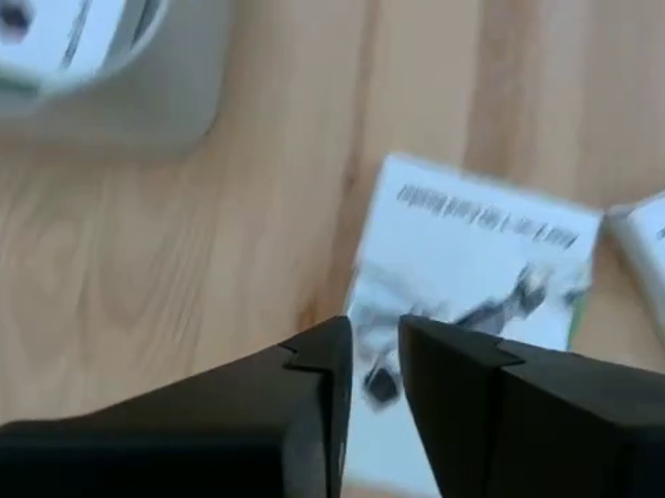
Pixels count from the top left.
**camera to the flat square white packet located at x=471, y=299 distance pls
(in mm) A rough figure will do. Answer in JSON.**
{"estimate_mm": 167}

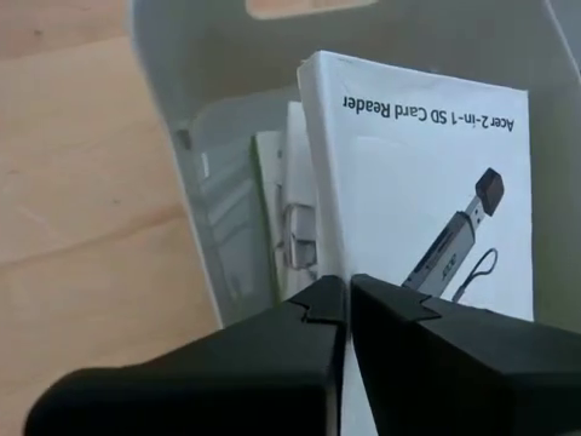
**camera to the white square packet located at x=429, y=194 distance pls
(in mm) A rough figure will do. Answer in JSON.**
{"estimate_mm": 116}

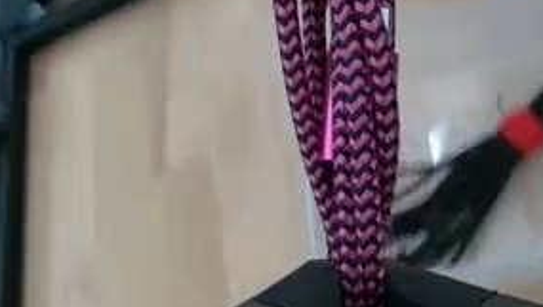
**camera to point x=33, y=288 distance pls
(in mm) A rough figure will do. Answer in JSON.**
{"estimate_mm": 421}

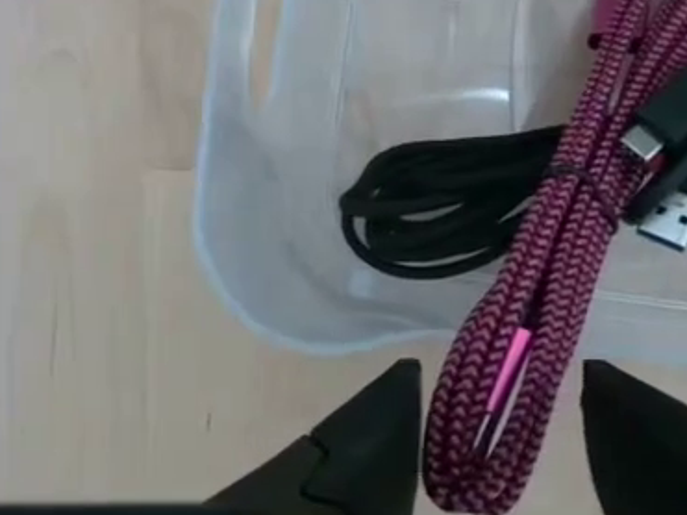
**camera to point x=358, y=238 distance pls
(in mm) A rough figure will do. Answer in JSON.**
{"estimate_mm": 157}

